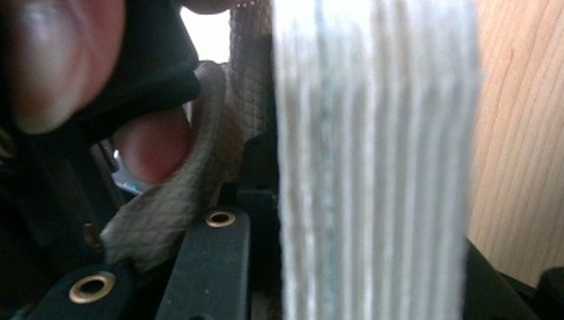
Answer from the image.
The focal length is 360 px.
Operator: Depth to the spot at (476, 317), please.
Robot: 55 millimeters
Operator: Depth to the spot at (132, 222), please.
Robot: 69 millimeters
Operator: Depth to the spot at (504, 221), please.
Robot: 199 millimeters
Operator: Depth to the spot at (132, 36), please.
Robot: 67 millimeters
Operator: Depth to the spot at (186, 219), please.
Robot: 74 millimeters
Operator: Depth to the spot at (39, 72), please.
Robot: 46 millimeters
